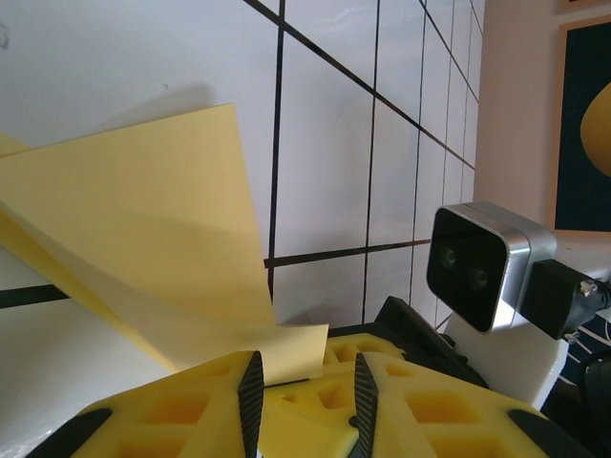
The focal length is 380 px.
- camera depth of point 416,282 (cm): 34.6
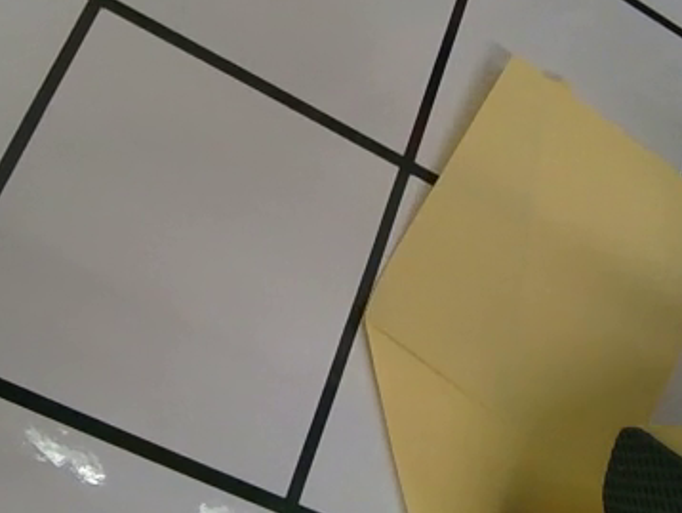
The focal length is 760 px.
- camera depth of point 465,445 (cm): 22.0
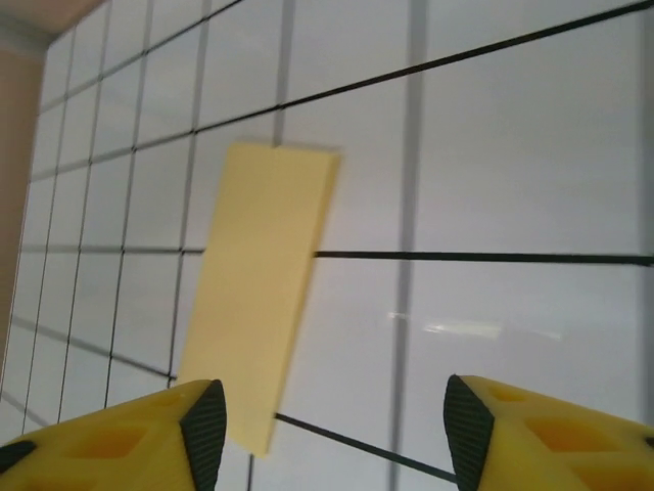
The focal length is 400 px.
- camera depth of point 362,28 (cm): 23.9
